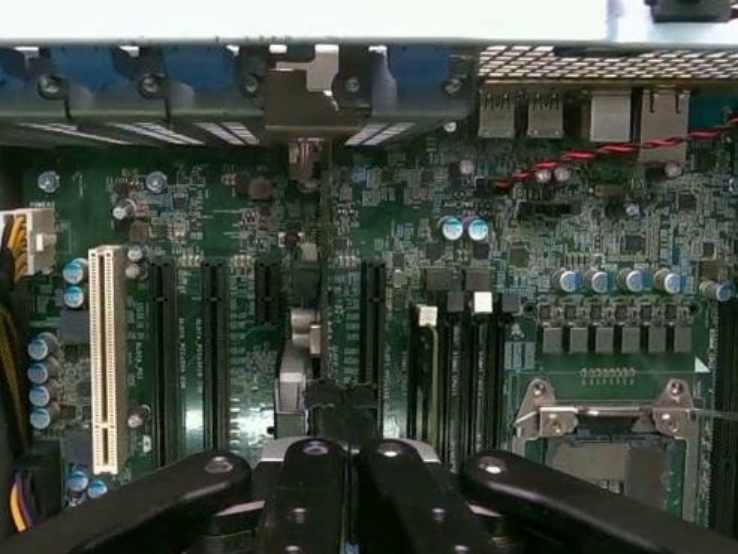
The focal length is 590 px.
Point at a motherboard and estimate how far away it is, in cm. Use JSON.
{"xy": [389, 292], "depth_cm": 23.2}
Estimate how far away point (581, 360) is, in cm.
23.4
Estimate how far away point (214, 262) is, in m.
0.225
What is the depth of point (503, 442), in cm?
23.5
